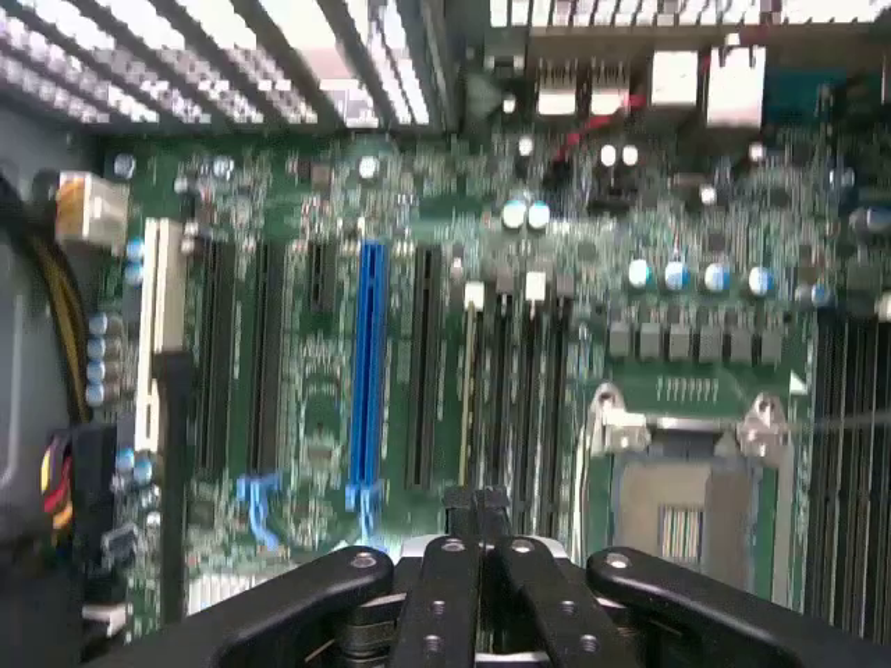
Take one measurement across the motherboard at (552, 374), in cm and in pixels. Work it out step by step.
Actual size: about 26.9 cm
Opposite edges: (94, 389), (813, 366)
Apparent size = sqrt((813 - 94)^2 + (389 - 366)^2) = 719 px
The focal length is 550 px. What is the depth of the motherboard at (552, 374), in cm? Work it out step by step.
Distance = focal length * actual size / apparent size = 550 * 26.9 / 719 = 20.6 cm
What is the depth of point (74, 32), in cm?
14.5
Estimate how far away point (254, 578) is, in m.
0.212
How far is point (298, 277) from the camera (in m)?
0.212
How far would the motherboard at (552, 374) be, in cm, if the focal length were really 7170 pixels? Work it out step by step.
Distance = focal length * actual size / apparent size = 7170 * 26.9 / 719 = 268.3 cm
